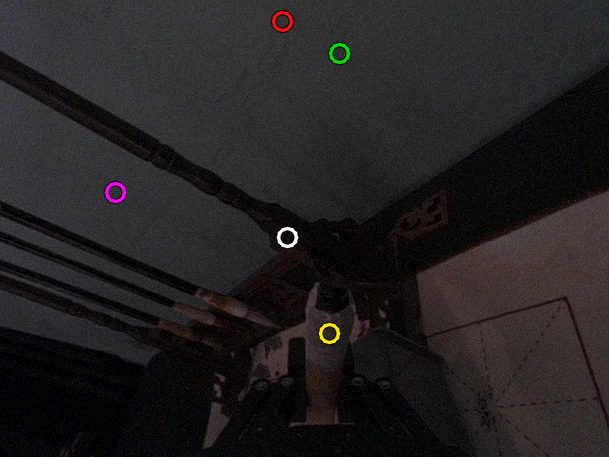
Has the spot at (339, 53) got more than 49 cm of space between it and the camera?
nope

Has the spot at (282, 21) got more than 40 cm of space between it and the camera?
nope

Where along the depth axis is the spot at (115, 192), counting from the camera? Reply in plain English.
In this image, the depth of the spot at (115, 192) is roughly 41.8 cm.

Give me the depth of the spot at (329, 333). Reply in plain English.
Measured from the camera, the spot at (329, 333) is 12.1 cm away.

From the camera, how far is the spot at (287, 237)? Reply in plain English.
Seen from the camera, the spot at (287, 237) lies at a depth of 23.5 cm.

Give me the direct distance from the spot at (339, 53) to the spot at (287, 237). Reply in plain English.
A straight line from the spot at (339, 53) to the spot at (287, 237) would be 13.5 cm long.

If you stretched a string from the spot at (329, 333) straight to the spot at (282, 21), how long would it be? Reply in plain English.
The distance separating the spot at (329, 333) and the spot at (282, 21) is roughly 21.4 cm.

